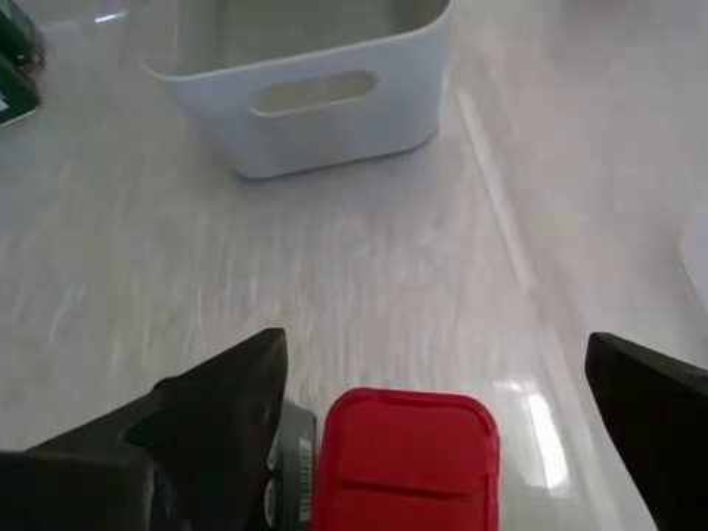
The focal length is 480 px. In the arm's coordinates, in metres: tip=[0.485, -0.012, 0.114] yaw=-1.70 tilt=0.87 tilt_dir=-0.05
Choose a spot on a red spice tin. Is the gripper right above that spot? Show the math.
Red spice tin: at (404, 453)
Spot straight below the gripper: (444, 386)
Error right in the image ≈ -0.012 m
Error up in the image ≈ -0.018 m
Image right, in the arm's axes = (cos(yaw), sin(yaw)) = (cos(-1.70), sin(-1.70)) = (-0.129, -0.992)
Image up, in the arm's axes = (-sin(yaw), cos(yaw)) = (0.992, -0.129)
Move = error right × image right + error up × image up = -0.012 × (-0.129, -0.992) + (-0.018) × (0.992, -0.129) = (-0.016, 0.014) m
Goal = tip + move = (0.485, -0.012) + (-0.016, 0.014) = (0.469, 0.002) m
Distance to move = √((-0.016)² + 0.014²) = 0.021 m
Lined up (within 0.02 m)? 0.021 ≥ 0.02, so no
